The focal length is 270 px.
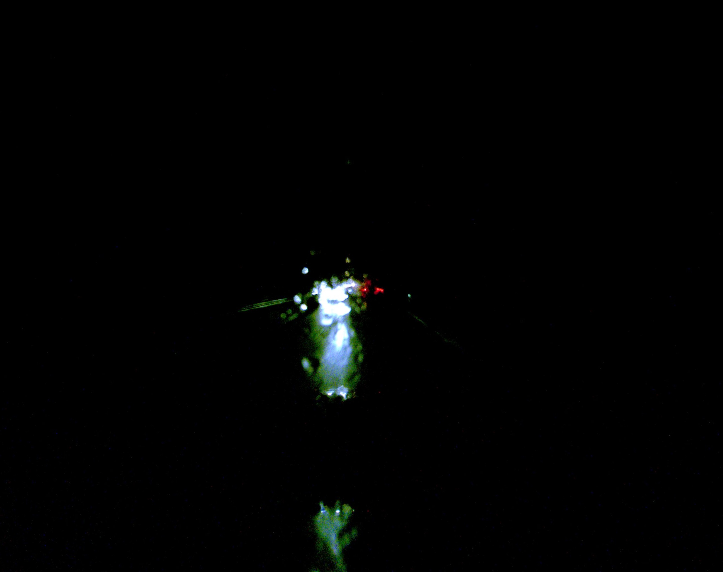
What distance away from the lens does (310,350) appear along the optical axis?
6.47m

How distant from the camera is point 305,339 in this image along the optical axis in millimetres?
7350

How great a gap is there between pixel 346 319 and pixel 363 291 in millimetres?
19529

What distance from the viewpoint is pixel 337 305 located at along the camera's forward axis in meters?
25.6

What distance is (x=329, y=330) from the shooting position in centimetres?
871

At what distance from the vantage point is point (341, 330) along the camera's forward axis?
883 centimetres

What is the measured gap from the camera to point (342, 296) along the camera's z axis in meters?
25.8

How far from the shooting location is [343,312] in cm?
1422

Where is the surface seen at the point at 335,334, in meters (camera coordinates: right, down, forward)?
(-0.90, 1.45, 7.99)

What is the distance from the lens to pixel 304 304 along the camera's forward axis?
2270 cm

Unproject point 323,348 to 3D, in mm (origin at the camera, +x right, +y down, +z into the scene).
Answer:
(-1030, 1527, 6483)

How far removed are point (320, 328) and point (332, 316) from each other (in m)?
3.05

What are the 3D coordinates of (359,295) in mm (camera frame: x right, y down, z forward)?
(-820, 1215, 31203)

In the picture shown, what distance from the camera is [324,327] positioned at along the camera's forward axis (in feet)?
31.3
